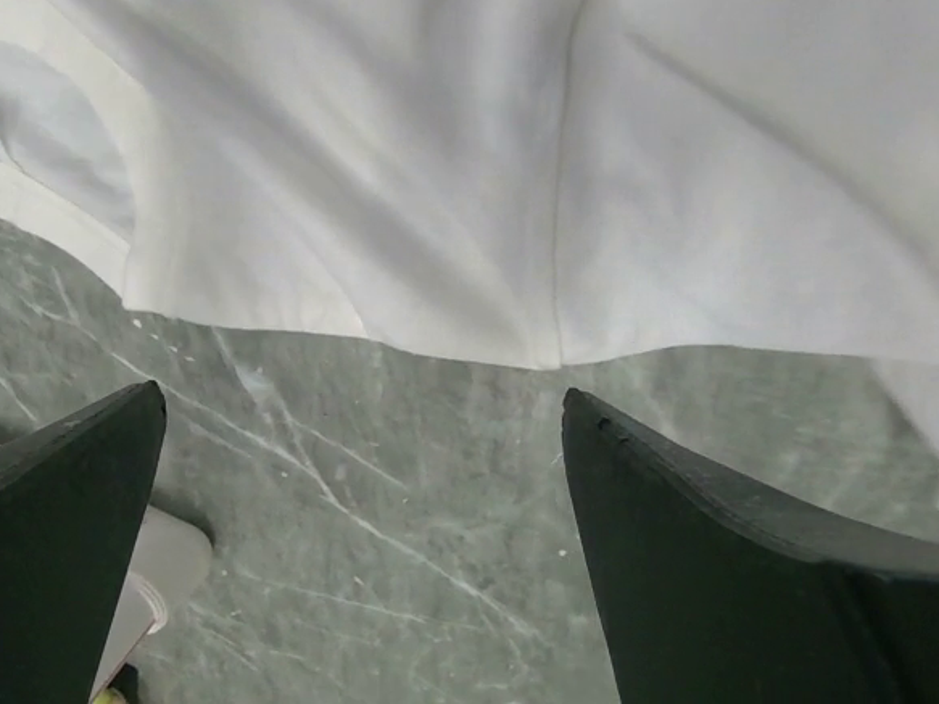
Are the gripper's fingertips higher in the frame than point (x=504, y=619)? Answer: yes
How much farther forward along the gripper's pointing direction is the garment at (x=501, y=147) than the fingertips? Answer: 4.1 inches
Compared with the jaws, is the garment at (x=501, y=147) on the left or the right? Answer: right
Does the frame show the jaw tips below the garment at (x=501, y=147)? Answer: yes
